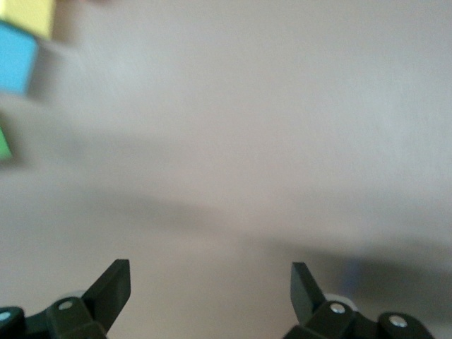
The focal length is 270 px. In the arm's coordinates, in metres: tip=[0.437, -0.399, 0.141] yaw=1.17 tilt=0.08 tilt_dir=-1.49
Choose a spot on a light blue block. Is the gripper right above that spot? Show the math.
Light blue block: pixel (18, 45)
Spot straight below the gripper: (228, 211)
Offset right in the image ≈ -0.209 m
Offset up in the image ≈ 0.182 m
Image right, in the arm's axes = (cos(yaw), sin(yaw)) = (cos(1.17), sin(1.17)) = (0.390, 0.921)
Image up, in the arm's axes = (-sin(yaw), cos(yaw)) = (-0.921, 0.390)
Move = offset right · image right + offset up · image up = -0.209 · (0.390, 0.921) + 0.182 · (-0.921, 0.390) = (-0.249, -0.122) m
Goal = tip + move = (0.437, -0.399) + (-0.249, -0.122) = (0.188, -0.521) m
Distance to move = √((-0.249)² + (-0.122)²) = 0.277 m
Lined up (within 0.02 m)? 0.277 ≥ 0.02, so no
